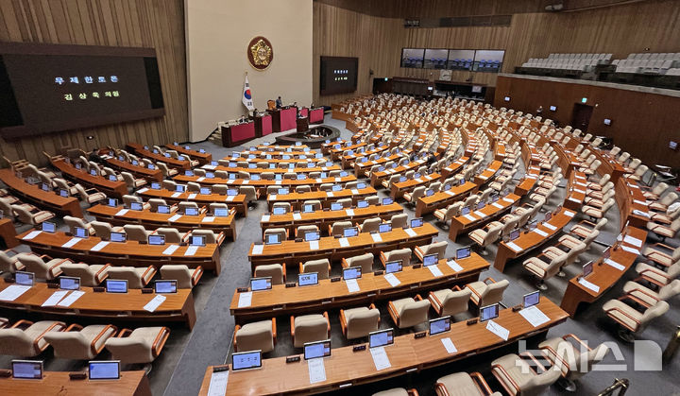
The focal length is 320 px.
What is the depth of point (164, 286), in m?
5.316
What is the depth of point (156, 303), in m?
5.076
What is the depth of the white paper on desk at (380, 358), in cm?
423.4
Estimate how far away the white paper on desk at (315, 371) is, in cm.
404.7
